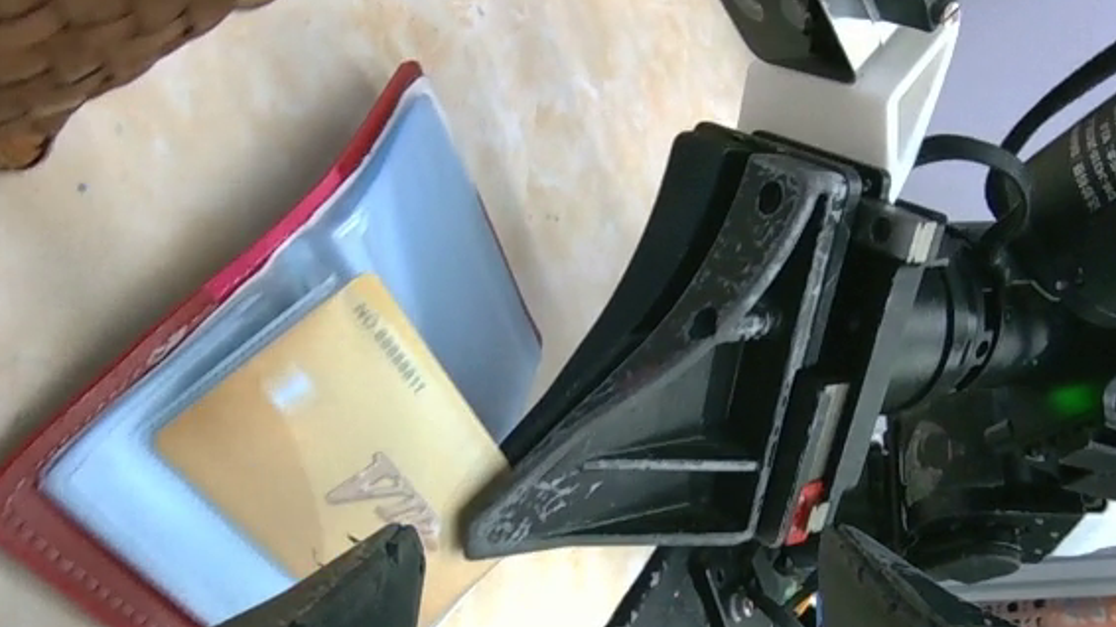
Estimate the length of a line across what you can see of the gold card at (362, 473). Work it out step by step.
Actual span: about 5.3 cm
Edge pixels: (264, 550), (460, 398)
Span in pixels = sqrt((460 - 264)^2 + (550 - 398)^2) = 248 px
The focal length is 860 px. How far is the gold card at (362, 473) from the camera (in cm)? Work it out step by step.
Distance = focal length * actual span / span in pixels = 860 * 5.3 / 248 = 18.4 cm
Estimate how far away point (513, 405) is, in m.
0.263
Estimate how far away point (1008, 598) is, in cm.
77.2
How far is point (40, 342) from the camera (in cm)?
15.8
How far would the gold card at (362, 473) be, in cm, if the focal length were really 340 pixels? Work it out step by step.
Distance = focal length * actual span / span in pixels = 340 * 5.3 / 248 = 7.3 cm
